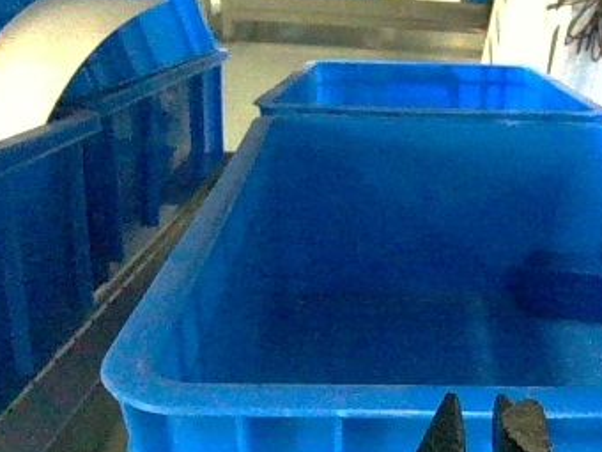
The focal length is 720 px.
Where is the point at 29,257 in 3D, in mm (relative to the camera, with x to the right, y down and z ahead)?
(-179, 22, 513)

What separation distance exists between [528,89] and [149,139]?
0.51 metres

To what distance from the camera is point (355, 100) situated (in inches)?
40.91

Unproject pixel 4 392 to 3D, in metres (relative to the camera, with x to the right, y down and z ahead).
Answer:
(-0.192, 0.110, 0.501)

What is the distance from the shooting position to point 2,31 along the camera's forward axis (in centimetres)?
60.0

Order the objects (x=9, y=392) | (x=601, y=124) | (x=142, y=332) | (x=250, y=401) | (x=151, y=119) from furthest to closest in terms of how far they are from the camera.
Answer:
1. (x=151, y=119)
2. (x=601, y=124)
3. (x=9, y=392)
4. (x=142, y=332)
5. (x=250, y=401)

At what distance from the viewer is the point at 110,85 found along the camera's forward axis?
671 millimetres

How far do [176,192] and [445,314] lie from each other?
1.313 feet

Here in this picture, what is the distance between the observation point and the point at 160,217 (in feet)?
2.61

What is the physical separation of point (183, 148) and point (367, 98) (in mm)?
287

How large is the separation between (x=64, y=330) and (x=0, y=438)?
146 mm

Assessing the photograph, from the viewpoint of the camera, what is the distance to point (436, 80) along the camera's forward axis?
1019 millimetres

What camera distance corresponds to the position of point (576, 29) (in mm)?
1273

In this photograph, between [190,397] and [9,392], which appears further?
[9,392]

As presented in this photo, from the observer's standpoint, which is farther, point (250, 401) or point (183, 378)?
point (183, 378)

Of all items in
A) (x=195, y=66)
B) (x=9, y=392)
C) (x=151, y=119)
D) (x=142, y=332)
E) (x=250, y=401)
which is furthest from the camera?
(x=195, y=66)

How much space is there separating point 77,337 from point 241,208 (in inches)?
9.94

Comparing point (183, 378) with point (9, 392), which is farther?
point (9, 392)

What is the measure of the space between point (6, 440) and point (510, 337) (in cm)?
35.7

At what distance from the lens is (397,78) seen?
1.02m

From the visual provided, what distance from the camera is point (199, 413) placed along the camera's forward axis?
189mm

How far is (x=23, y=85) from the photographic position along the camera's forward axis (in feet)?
1.84

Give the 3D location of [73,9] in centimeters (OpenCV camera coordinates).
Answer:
(-17.2, -16.6, 59.5)
